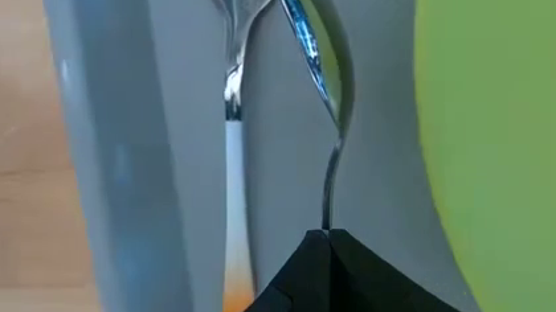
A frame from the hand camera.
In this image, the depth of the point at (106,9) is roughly 13.8 centimetres.
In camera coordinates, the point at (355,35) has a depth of 12.2 centimetres.
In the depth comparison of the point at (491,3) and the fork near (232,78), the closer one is the point at (491,3).
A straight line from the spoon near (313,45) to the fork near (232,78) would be 2.7 centimetres long.
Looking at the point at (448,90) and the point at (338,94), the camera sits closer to the point at (448,90).
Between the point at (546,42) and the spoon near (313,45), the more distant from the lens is the spoon near (313,45).
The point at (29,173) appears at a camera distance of 16.6 centimetres.
